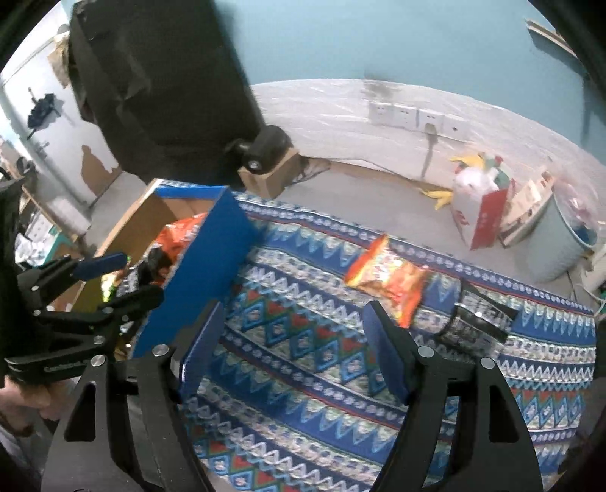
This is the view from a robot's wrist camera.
Need the closer of the point at <228, 91> and the point at <311, 67> to the camera.
Answer: The point at <311, 67> sits closer.
Can you tell me which is farther away, the point at <100, 242> or the point at <368, 236>?
Answer: That's the point at <100, 242>.
The point at <307, 86> — depth?
Answer: The camera is 72.1 centimeters from the point at <307, 86>.
Find the depth of the point at <171, 217>.
Answer: Around 45.9 centimeters.
Tell me the distance between the camera and the point at <203, 386>.
Answer: Estimated at 25.0 centimeters.
Between the point at <100, 242> and the point at <368, 236>, what's the distance?
Answer: About 184.4 centimeters, straight-line.
In three-dimensional space, how far apart are the point at <228, 91> and the point at <171, 217>?
Answer: My estimate is 62.6 centimeters.
